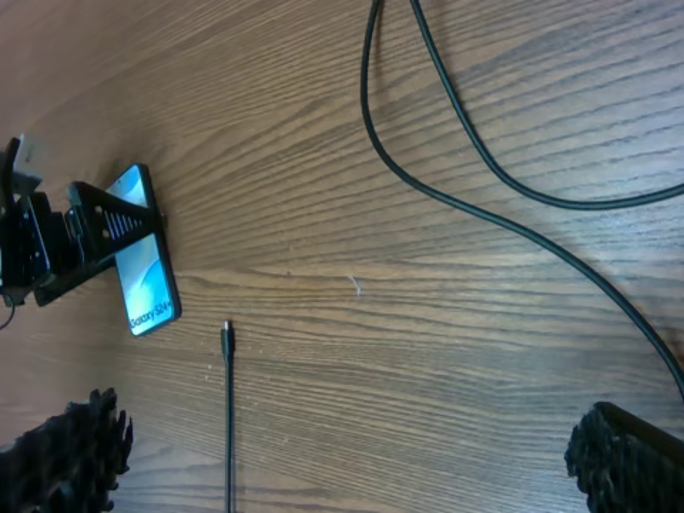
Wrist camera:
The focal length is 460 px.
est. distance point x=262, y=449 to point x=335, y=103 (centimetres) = 27.3
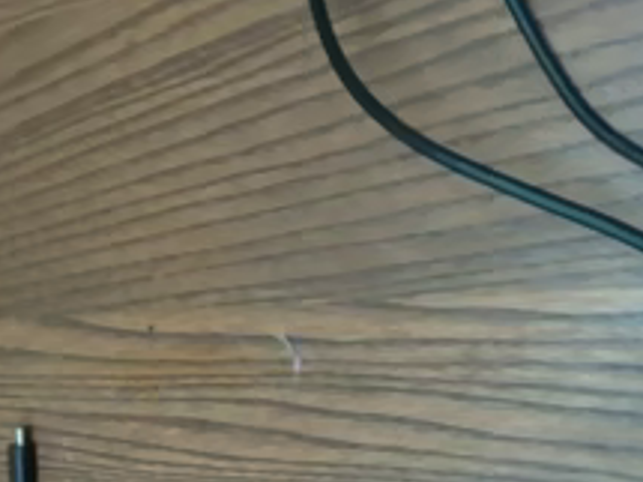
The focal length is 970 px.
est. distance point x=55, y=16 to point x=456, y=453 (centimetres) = 23.2
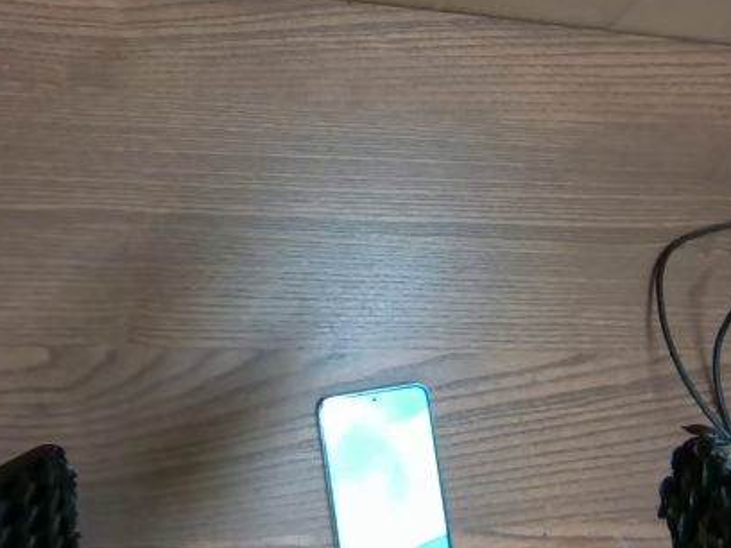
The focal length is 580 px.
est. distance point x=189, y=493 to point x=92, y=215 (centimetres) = 18.9
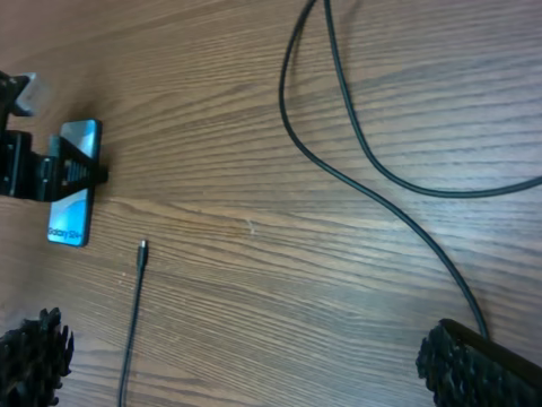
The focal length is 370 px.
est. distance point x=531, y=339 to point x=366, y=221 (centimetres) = 12.6
